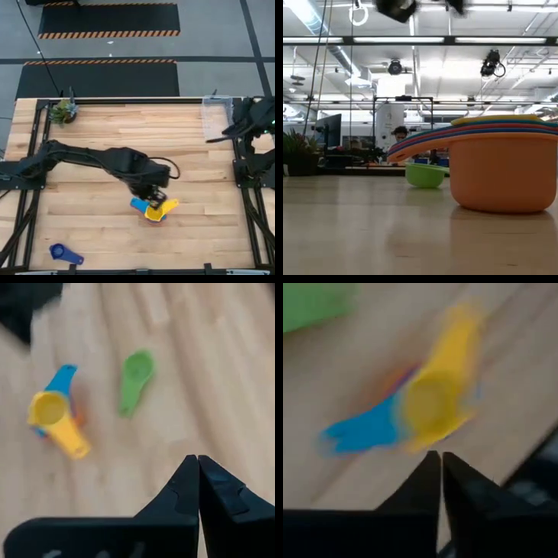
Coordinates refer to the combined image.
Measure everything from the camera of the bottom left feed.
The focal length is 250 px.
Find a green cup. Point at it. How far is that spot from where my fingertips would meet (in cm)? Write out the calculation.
Where the fingertips would meet: pixel (199, 464), depth: about 10.9 cm
Green cup: pixel (135, 373), depth: about 50.0 cm
Ahead = object depth - fingertip depth = 50.0 - 10.9 = 39.1 cm
Right of the fingertips: about -9.0 cm
Down from the fingertips: about -11.5 cm
Total distance = sqrt(ahead^2 + right^2 + down^2) = sqrt(39.1^2 + (-9.0)^2 + (-11.5)^2) = 41.7 cm
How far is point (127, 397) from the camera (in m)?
0.49
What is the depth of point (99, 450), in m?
0.47
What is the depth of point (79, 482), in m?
0.46
